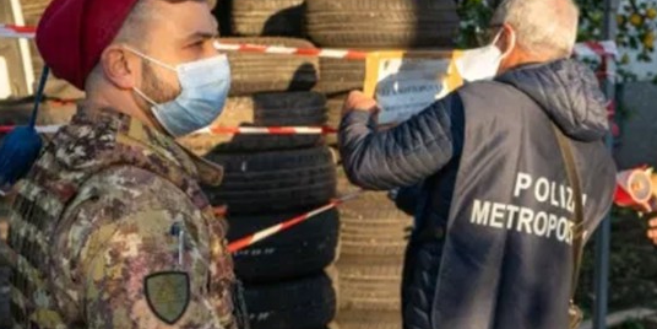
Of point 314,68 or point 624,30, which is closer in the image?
point 314,68

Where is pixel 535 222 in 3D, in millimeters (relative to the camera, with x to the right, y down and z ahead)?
(544, 155, 3036)

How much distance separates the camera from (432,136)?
9.87 feet

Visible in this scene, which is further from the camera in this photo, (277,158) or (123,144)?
(277,158)

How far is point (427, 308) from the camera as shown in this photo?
3.07m

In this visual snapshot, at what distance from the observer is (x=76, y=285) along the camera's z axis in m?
2.07

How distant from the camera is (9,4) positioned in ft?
22.7

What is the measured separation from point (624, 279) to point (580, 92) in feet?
21.8

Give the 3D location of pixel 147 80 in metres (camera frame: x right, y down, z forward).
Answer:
(-0.34, -0.16, 2.25)

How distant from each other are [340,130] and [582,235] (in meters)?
0.74

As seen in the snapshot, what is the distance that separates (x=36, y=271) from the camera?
217cm

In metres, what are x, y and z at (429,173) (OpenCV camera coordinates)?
(0.26, 0.02, 3.03)

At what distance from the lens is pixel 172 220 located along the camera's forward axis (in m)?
2.08

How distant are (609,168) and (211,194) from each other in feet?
7.58

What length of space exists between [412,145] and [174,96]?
2.92ft

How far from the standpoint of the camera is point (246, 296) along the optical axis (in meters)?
5.21

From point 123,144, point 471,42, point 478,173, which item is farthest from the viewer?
point 471,42

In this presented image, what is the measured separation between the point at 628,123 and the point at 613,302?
7886mm

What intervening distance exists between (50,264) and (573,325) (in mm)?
1763

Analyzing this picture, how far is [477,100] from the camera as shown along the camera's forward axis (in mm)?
2994

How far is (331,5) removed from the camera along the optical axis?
19.2 ft

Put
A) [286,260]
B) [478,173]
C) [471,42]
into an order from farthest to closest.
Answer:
[471,42] > [286,260] > [478,173]

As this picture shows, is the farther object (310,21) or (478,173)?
(310,21)
